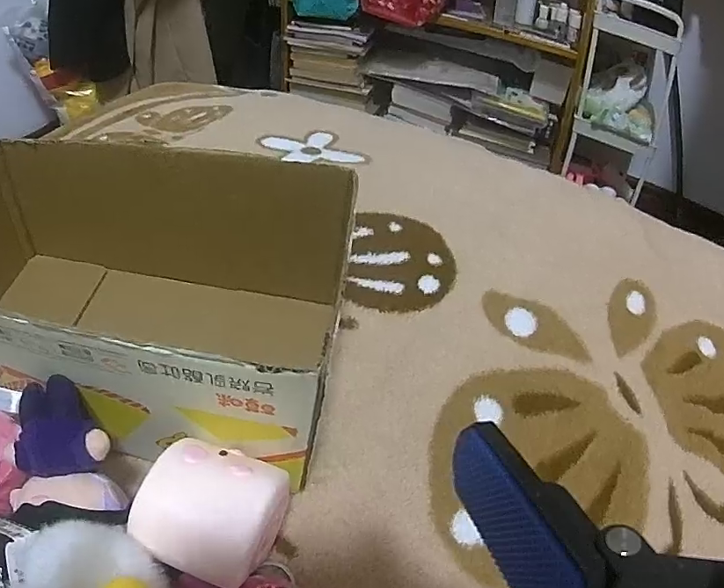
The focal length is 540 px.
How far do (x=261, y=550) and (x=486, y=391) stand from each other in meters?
0.180

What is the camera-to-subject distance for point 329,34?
108.8 cm

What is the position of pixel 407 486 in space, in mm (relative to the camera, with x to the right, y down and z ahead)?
(28, 103, 281)

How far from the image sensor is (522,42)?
100.1cm

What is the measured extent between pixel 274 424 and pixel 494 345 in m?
0.187

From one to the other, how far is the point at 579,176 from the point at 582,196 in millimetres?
711

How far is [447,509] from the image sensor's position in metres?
0.275

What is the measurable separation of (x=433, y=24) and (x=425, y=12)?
0.089 m

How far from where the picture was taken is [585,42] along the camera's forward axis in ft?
3.105

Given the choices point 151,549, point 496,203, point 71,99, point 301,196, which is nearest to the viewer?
point 151,549

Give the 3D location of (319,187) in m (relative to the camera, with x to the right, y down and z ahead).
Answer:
(-0.023, -0.060, 0.301)

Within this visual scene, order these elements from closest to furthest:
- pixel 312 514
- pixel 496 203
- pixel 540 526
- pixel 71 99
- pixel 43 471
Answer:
1. pixel 540 526
2. pixel 43 471
3. pixel 312 514
4. pixel 496 203
5. pixel 71 99

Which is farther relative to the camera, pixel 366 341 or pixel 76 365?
pixel 366 341

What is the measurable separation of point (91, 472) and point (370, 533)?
14.1 centimetres

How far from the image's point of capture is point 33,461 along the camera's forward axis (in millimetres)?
206

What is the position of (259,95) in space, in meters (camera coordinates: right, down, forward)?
(-0.122, -0.252, 0.646)

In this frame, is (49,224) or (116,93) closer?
(49,224)

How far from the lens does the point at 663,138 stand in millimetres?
1238

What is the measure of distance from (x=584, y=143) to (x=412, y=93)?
422 millimetres

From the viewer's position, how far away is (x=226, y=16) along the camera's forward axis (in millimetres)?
1120

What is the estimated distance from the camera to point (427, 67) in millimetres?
1136

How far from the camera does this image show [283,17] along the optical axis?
1108 mm

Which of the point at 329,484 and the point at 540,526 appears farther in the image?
the point at 329,484
